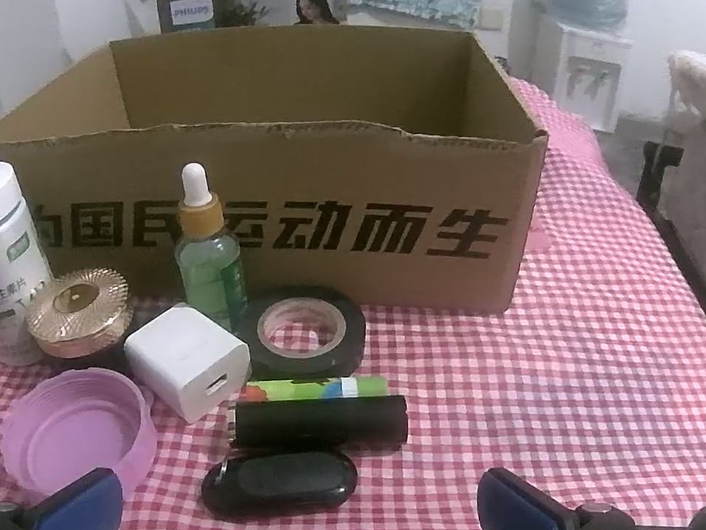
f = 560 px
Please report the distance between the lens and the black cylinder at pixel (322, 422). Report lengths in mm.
Approximately 228 millimetres.
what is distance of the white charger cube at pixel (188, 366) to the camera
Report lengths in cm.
Approximately 24.1 centimetres.
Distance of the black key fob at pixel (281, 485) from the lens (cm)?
Approximately 21.1 centimetres.
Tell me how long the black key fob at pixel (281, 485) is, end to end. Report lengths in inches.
Approximately 2.5 inches.
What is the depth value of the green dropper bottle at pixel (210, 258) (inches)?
Approximately 10.1 inches.
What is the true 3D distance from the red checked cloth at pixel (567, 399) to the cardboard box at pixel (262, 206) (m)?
Approximately 0.176 metres.
